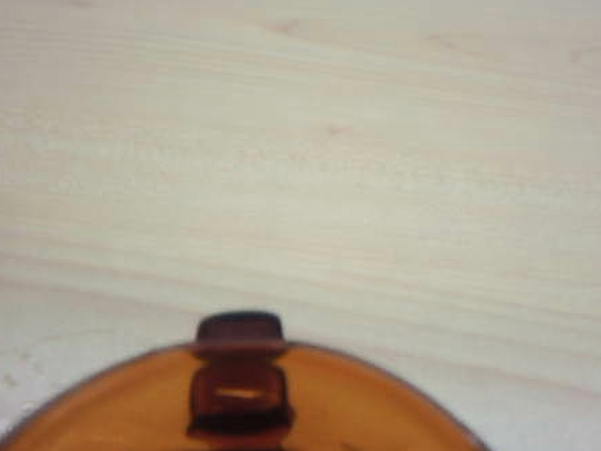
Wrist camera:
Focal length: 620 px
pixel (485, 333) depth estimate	15.5 centimeters
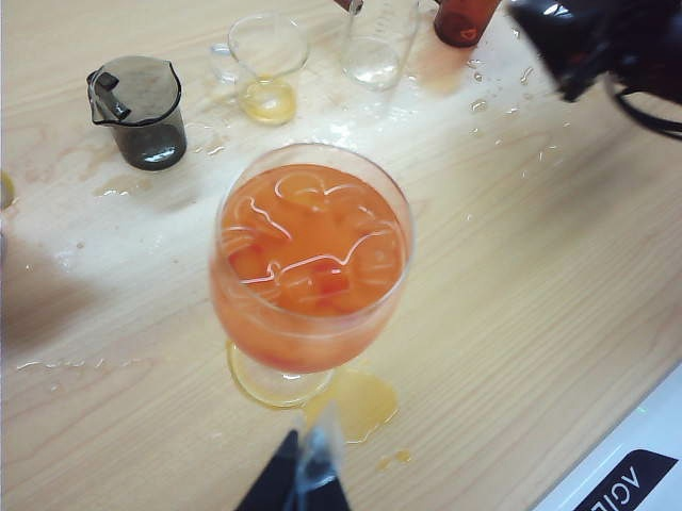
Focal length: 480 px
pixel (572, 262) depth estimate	40.5 centimeters
